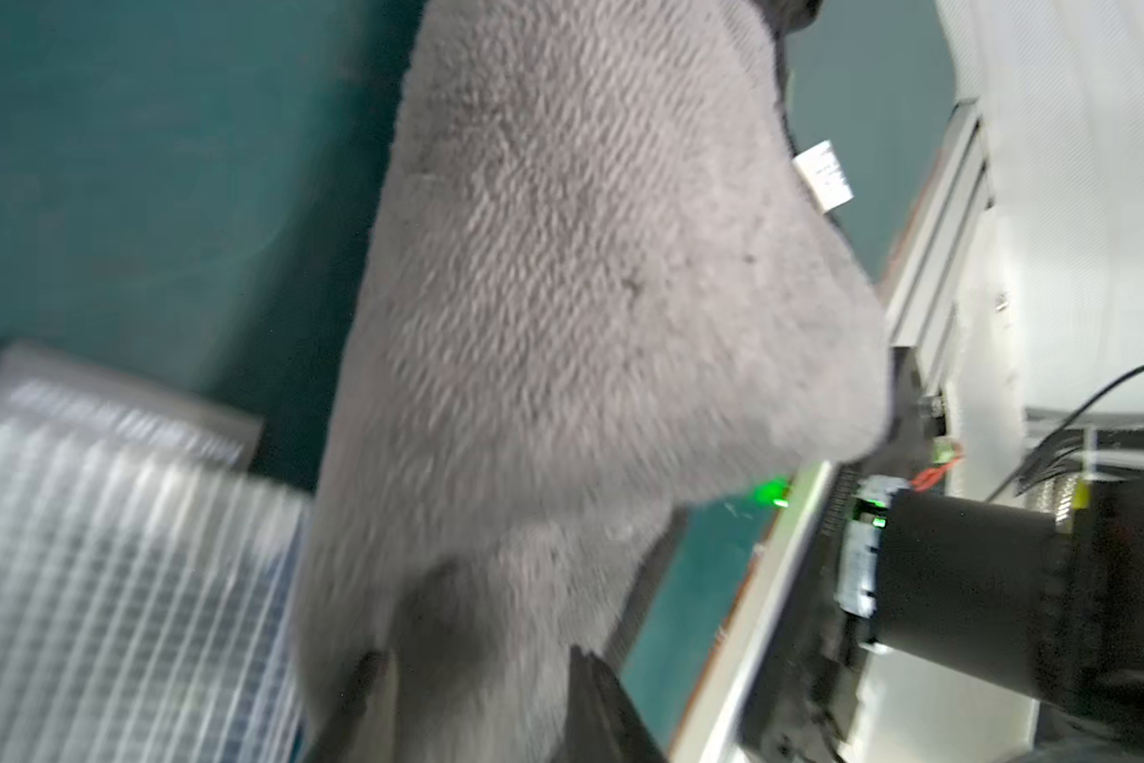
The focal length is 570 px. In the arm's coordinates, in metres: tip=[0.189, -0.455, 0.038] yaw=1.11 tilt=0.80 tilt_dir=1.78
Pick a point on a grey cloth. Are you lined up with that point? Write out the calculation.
Grey cloth: at (563, 229)
Going straight down, the gripper lands at: (449, 664)
Offset right in the picture: about 0.003 m
Offset up in the picture: about 0.072 m
Picture right, in the arm's axes = (cos(yaw), sin(yaw)) = (cos(1.11), sin(1.11)) = (0.445, 0.896)
Picture up, in the arm's axes = (-sin(yaw), cos(yaw)) = (-0.896, 0.445)
Move = offset right * picture right + offset up * picture up = 0.003 * (0.445, 0.896) + 0.072 * (-0.896, 0.445) = (-0.063, 0.035) m
Target = tip + move = (0.189, -0.455) + (-0.063, 0.035) = (0.126, -0.420) m
Length of the move = sqrt((-0.063)^2 + 0.035^2) = 0.072 m
Lined up (within 0.02 m)? 0.072 >= 0.02, so no
